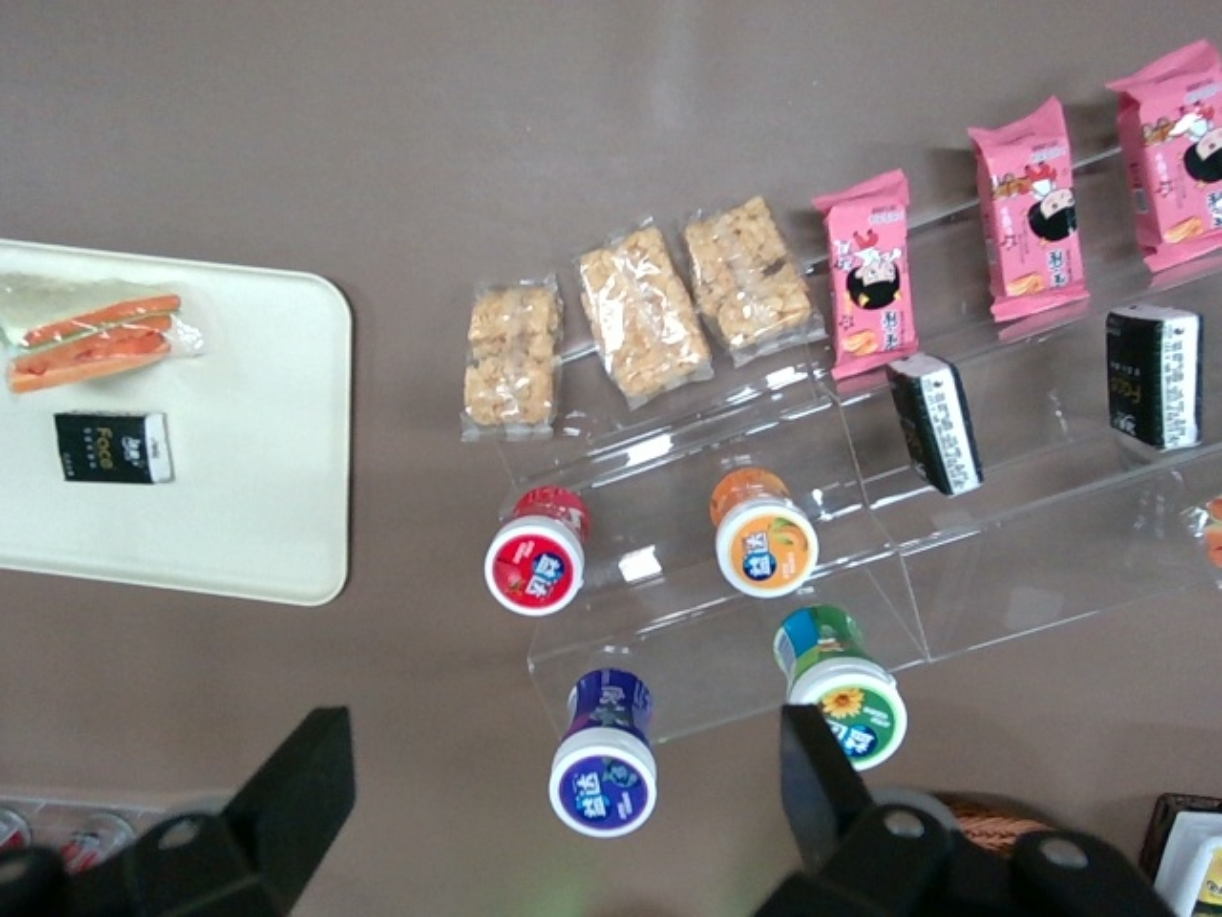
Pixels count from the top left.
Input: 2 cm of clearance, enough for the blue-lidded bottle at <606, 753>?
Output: No.
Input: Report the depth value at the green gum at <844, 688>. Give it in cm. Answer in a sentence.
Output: Seen from the camera, the green gum at <844, 688> lies at a depth of 35.4 cm.
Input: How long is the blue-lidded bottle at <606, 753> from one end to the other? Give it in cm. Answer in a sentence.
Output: In the real world, the longest dimension of the blue-lidded bottle at <606, 753> is about 9.2 cm.
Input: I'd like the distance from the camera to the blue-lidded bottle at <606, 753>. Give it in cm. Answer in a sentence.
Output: Along the camera's viewing axis, the blue-lidded bottle at <606, 753> is 36.6 cm out.
